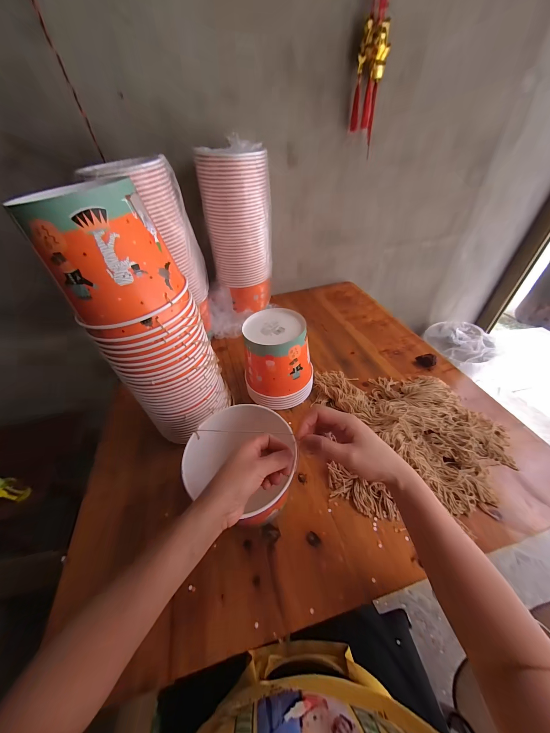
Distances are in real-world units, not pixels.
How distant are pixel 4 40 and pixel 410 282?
1330 millimetres

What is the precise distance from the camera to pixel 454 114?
73.9 cm

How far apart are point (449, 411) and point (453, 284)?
960mm

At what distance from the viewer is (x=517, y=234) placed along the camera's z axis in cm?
105.7

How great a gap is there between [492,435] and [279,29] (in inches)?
37.19

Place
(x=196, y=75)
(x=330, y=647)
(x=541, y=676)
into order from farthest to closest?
1. (x=196, y=75)
2. (x=330, y=647)
3. (x=541, y=676)

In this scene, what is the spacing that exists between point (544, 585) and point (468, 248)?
1.26 meters

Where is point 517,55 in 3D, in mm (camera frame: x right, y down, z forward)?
(676, -870, 680)

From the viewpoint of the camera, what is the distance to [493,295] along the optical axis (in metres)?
1.24

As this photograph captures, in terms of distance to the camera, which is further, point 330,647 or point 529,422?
point 529,422

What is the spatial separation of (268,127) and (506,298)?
132.2cm

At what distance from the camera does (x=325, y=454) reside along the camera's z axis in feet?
0.91

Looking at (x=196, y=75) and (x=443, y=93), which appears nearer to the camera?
(x=196, y=75)

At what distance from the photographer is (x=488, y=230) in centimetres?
101.3

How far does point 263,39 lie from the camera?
536 mm

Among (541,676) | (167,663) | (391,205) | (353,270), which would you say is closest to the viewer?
(541,676)

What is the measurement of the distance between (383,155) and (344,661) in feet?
3.80

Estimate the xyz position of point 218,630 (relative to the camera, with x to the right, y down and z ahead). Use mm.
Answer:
(-74, 348, 322)

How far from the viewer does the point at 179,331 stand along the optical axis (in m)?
0.36

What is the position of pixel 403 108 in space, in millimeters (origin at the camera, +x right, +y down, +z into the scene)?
(357, -715, 676)

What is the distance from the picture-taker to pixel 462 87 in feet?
2.31

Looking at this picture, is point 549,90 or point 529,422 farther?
point 529,422

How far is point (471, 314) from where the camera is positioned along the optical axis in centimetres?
131.3
